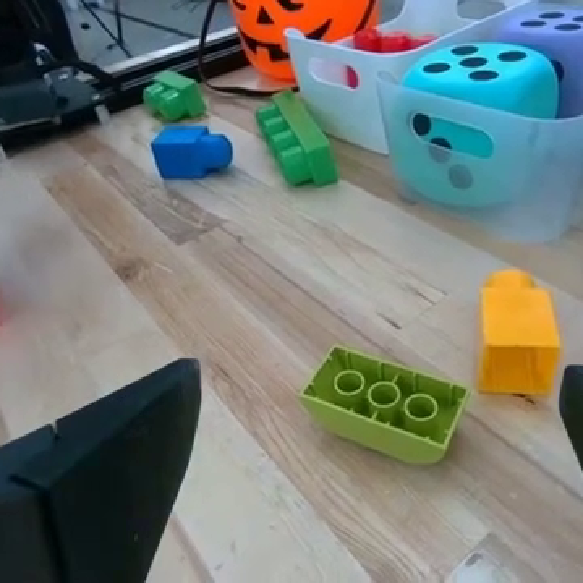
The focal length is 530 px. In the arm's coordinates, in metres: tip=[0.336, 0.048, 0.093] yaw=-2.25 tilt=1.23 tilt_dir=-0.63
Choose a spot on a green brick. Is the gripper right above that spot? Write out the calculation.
Green brick: at (382, 402)
Spot straight below the gripper: below the picture
Error right in the picture ≈ -0.005 m
Error up in the picture ≈ 0.069 m
Picture right, in the arm's axes = (cos(yaw), sin(yaw)) = (cos(-2.25), sin(-2.25)) = (-0.628, -0.778)
Picture up, in the arm's axes = (-sin(yaw), cos(yaw)) = (0.778, -0.628)
Move = error right · picture right + error up · picture up = -0.005 · (-0.628, -0.778) + 0.069 · (0.778, -0.628) = (0.057, -0.039) m
Goal = tip + move = (0.336, 0.048) + (0.057, -0.039) = (0.393, 0.009) m
Distance to move = √(0.057² + (-0.039)²) = 0.069 m
Lined up (within 0.02 m)? 0.069 ≥ 0.02, so no
